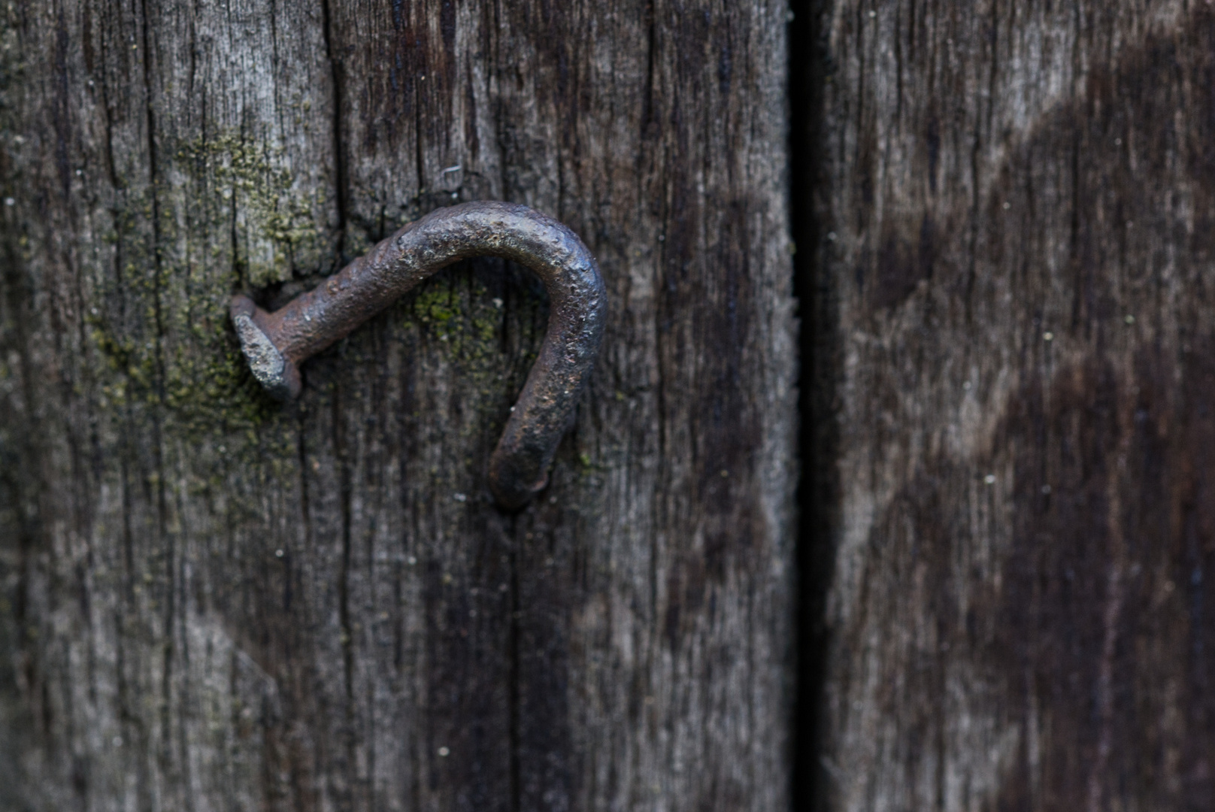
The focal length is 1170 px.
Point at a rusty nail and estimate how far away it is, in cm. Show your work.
Position in the image: (410, 270)
Opposite edges: (234, 295), (599, 339)
Apparent size = √((599 − 234)² + (339 − 295)²) = 368 px
True size ≈ 2.9 cm
Depth = focal length × true size / apparent size = 1170 × 2.9 / 368 = 9.2 cm
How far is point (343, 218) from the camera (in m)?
0.096
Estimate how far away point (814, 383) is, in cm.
10.6
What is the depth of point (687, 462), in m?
0.103
